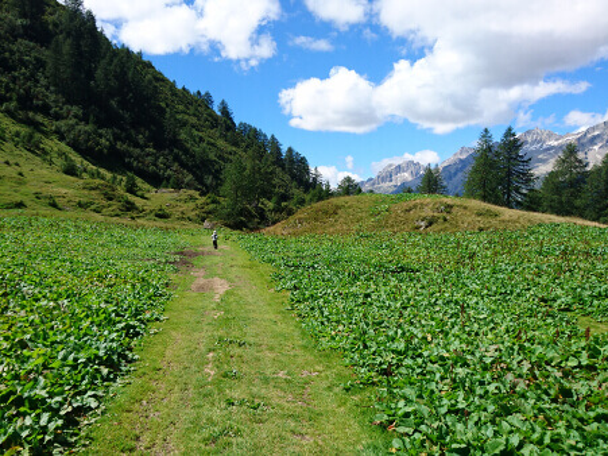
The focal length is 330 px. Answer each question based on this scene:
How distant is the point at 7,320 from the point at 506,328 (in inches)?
653

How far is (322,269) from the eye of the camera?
79.5 ft

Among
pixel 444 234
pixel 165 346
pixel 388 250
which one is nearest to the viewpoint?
pixel 165 346

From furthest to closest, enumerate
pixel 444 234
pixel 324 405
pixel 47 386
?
1. pixel 444 234
2. pixel 324 405
3. pixel 47 386

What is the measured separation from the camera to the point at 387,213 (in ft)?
169

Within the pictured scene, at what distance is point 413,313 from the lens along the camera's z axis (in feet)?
44.9

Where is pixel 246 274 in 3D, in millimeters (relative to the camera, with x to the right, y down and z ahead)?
(-4564, 3583, 24886)

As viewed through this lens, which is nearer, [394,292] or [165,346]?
[165,346]

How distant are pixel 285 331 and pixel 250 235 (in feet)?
146

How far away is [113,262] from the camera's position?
2202 cm

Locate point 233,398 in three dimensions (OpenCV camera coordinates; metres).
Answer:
(-1.94, 4.61, 8.74)

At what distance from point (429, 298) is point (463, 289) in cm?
266

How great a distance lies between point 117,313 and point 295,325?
760 cm

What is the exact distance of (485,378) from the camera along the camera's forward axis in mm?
8286

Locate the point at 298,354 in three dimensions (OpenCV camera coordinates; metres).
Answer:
(-0.27, 4.57, 11.99)

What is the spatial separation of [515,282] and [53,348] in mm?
20240

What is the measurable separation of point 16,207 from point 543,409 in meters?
68.9

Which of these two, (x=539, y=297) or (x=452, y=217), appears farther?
(x=452, y=217)

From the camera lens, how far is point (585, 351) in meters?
9.52

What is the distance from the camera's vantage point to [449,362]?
943 cm

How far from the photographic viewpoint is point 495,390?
310 inches

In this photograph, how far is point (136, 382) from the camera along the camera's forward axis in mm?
8833

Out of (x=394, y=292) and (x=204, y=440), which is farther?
(x=394, y=292)
